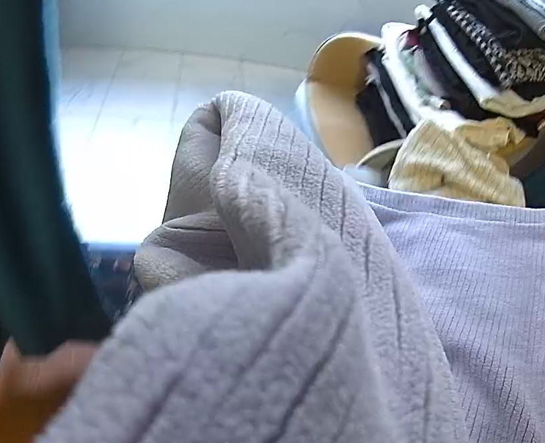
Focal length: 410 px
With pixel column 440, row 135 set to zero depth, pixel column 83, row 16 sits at 91.9cm.
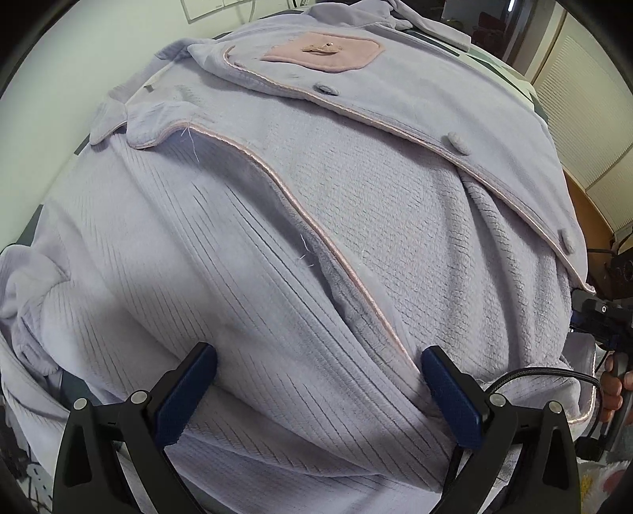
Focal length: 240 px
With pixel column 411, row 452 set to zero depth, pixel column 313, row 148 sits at 6.7cm.
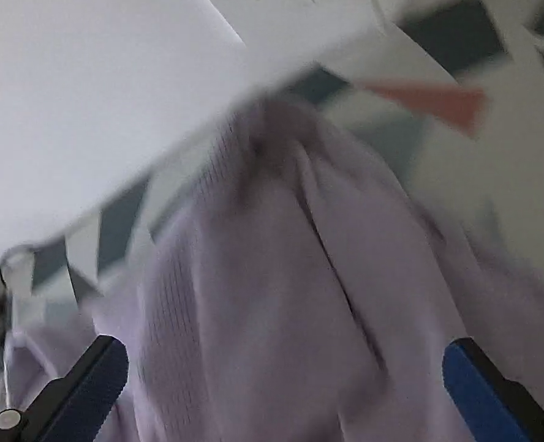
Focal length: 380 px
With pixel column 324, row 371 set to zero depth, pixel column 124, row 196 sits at 28.6cm.
